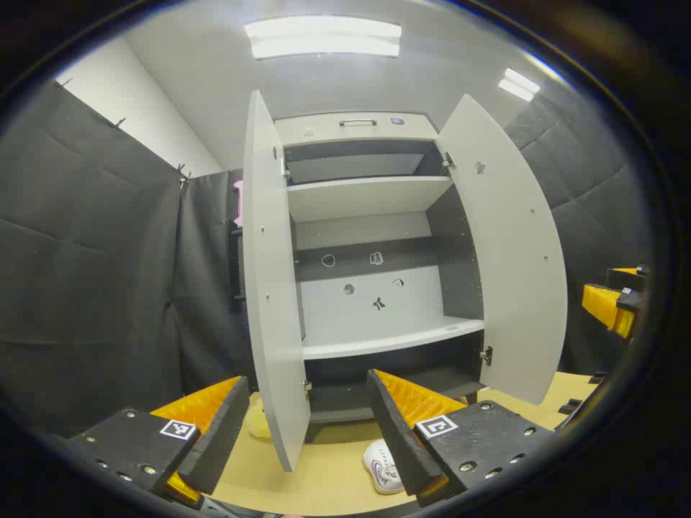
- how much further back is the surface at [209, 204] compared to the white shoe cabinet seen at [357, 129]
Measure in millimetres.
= 256
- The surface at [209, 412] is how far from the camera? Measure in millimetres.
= 83
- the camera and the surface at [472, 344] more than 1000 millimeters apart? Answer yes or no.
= no
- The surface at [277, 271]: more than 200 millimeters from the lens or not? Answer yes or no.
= yes
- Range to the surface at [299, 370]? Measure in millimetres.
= 436
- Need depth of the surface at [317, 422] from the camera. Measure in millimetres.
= 468
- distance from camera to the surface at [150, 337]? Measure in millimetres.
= 637
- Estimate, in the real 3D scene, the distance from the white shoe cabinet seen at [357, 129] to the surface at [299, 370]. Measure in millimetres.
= 766
